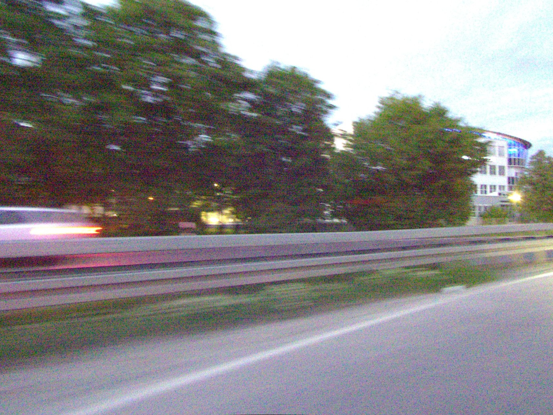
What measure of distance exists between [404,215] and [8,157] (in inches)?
875

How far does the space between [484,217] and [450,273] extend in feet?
179

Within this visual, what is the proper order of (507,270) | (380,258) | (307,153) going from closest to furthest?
(380,258)
(507,270)
(307,153)

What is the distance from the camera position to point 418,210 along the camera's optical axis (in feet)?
79.0

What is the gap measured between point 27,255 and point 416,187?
84.2 feet

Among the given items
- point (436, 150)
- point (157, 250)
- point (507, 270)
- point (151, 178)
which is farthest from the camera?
point (436, 150)

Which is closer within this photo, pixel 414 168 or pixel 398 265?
pixel 398 265

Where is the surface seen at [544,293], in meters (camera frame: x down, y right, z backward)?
(1.63, 5.29, -6.79)

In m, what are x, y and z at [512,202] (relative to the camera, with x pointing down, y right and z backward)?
(-0.75, 35.07, -51.13)

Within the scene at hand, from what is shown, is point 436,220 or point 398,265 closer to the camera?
point 398,265

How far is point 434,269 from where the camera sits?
8384 millimetres

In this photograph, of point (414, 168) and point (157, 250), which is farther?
point (414, 168)

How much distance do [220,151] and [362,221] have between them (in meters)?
12.6

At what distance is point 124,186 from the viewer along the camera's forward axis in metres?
16.2

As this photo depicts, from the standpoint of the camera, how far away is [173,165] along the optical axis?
1704 centimetres

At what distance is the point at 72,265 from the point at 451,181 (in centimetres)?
2491

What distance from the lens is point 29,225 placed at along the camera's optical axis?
9.13m

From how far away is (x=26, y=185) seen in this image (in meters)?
15.9

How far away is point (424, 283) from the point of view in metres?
6.92

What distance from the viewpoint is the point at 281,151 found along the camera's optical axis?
19.2m

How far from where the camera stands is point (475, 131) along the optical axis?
24.0 m

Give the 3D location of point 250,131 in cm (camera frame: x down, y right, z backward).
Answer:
(-383, -137, -1793)

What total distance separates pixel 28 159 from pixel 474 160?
25.2 m
